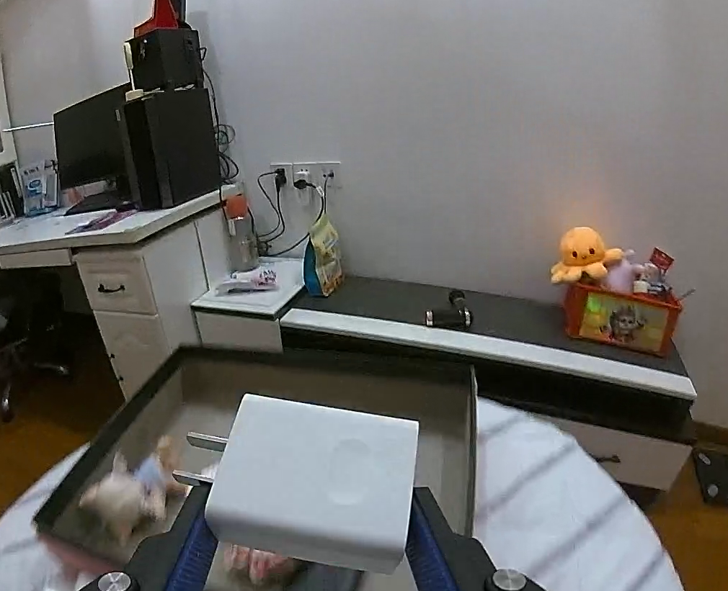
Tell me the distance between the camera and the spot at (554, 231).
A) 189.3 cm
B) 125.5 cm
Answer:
B) 125.5 cm
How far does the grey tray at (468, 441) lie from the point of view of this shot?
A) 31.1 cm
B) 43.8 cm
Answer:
A) 31.1 cm
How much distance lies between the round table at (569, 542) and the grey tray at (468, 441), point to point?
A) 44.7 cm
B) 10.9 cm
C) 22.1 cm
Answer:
B) 10.9 cm
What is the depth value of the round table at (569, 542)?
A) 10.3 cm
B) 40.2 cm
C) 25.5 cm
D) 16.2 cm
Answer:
C) 25.5 cm
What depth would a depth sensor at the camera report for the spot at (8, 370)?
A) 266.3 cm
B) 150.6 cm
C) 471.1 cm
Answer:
B) 150.6 cm
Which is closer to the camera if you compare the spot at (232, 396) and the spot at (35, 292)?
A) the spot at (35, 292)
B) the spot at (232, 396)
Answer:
B) the spot at (232, 396)
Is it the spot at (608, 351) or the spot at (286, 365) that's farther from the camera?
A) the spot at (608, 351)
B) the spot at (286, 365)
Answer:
A) the spot at (608, 351)
